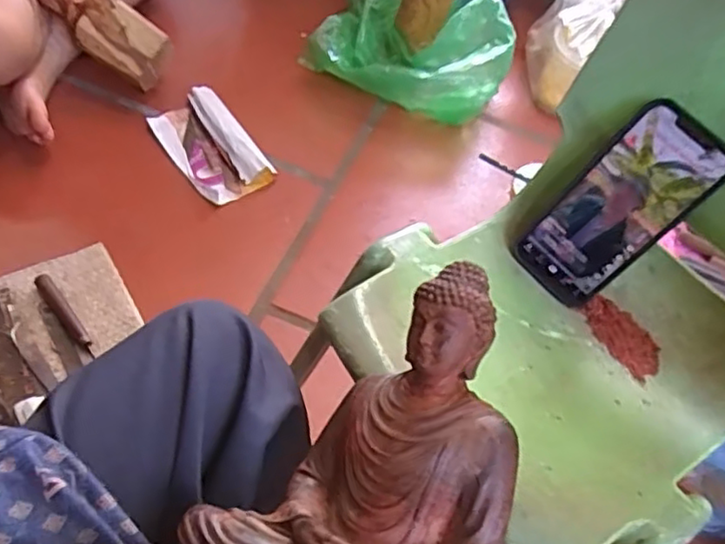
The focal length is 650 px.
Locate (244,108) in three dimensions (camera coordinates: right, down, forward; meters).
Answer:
(-0.200, -0.267, 1.116)

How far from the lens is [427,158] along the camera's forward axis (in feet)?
3.439

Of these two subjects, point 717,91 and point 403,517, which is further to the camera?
point 717,91

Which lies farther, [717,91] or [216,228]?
[216,228]

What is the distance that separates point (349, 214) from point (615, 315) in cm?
43.3

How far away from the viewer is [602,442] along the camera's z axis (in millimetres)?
505

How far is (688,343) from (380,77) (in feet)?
2.096

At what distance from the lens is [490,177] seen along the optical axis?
1016mm

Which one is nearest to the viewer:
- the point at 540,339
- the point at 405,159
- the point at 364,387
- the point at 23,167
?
the point at 364,387

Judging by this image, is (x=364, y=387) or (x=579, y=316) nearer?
(x=364, y=387)

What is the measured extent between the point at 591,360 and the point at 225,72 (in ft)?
2.607

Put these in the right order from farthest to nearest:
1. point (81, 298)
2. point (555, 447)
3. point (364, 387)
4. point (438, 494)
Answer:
point (81, 298)
point (555, 447)
point (364, 387)
point (438, 494)

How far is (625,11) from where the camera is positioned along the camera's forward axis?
52.2cm

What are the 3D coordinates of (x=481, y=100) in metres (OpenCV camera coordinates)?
(0.171, -0.250, 1.060)

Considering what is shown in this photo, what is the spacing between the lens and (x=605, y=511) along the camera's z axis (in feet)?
1.507

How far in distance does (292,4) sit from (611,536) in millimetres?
1026

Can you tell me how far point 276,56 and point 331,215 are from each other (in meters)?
0.363

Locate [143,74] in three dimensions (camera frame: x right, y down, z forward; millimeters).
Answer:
(-321, -283, 962)

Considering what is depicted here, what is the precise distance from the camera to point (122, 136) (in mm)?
937

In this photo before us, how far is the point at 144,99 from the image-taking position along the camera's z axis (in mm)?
1035

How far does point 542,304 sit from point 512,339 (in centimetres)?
5.8

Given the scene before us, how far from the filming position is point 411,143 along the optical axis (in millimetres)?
1058

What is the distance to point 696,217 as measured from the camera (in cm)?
56.1
